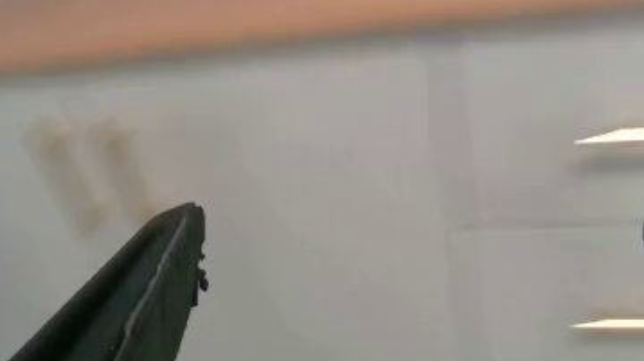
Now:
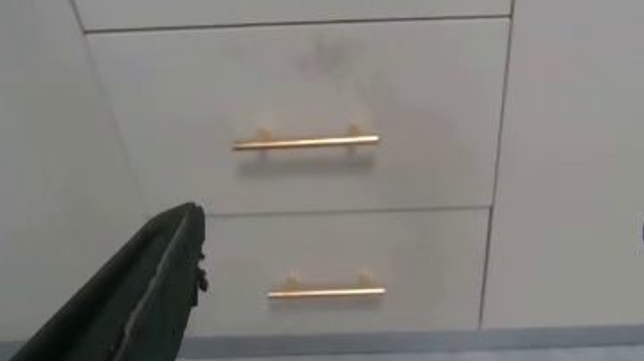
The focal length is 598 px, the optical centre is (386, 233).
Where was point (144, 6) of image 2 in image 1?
[528, 209]
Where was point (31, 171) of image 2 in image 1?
[384, 329]
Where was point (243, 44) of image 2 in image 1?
[613, 239]
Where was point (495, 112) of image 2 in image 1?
out of view
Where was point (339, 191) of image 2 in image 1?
out of view
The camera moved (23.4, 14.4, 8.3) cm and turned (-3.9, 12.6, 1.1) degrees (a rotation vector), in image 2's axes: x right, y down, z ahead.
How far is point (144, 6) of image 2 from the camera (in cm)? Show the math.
Match in image 1: (528, 209)
Lens distortion: small
With the camera's turn undone = (528, 209) rotated by (3.9, -12.6, -1.1) degrees = (393, 168)
Disparity in x = 393 - 144 = 249 px
Pixels from centre = 393 - 386 = 7 px
Depth = (focal length * move right - pixels from centre * move ahead) / disparity = (598 * 23.4 - 7 * 8.3) / 249 = (13993.2 - 58.1) / 249 = 13935.1 / 249 = 56.0 cm
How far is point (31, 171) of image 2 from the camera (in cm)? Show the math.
Match in image 1: (384, 329)
Lens distortion: small
With the camera's turn undone = (384, 329) rotated by (3.9, -12.6, -1.1) degrees = (252, 291)
Disparity in x = 252 - 31 = 221 px
Pixels from centre = 252 - 386 = -134 px
Depth = (focal length * move right - pixels from centre * move ahead) / disparity = (598 * 23.4 - (-134) * 8.3) / 221 = (13993.2 - (-1112.2)) / 221 = 15105.4 / 221 = 68.4 cm
